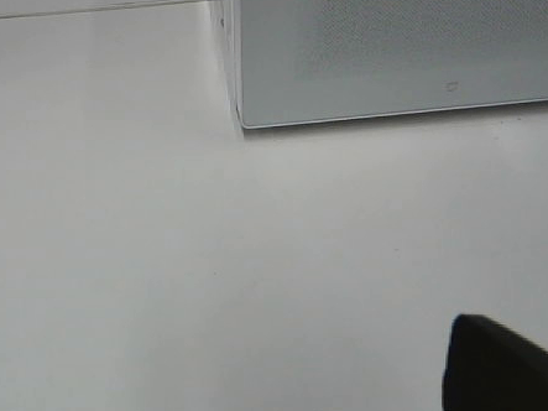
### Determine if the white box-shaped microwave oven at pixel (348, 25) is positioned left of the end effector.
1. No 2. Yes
1.

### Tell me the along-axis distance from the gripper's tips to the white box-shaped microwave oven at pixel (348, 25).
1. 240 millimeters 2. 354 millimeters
2.

